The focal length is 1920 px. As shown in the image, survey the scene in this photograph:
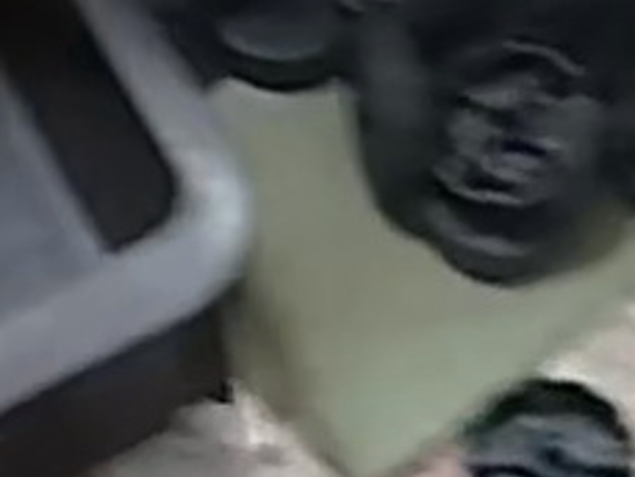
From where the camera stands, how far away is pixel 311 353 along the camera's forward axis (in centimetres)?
44.9

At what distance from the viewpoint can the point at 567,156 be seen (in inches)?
17.10

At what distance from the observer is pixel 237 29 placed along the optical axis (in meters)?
0.48

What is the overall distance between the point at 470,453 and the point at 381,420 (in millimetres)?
23

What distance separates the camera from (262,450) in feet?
1.44

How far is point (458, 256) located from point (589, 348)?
0.122 ft

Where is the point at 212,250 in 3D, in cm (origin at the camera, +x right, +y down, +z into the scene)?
(-1.9, 0.2, 34.8)

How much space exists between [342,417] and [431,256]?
47mm

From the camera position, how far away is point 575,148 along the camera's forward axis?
0.43m

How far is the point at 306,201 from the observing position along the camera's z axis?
46.4 centimetres

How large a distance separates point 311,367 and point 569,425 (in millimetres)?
61

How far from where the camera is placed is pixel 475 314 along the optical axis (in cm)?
45.4

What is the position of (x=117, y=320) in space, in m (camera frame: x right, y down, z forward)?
(-0.036, 0.015, 0.345)

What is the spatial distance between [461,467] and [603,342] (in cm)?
4.6

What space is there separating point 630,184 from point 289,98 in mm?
86

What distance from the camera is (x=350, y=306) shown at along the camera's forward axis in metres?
0.46

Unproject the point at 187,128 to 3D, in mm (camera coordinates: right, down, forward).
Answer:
(-24, -20, 357)

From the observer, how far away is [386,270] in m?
0.46
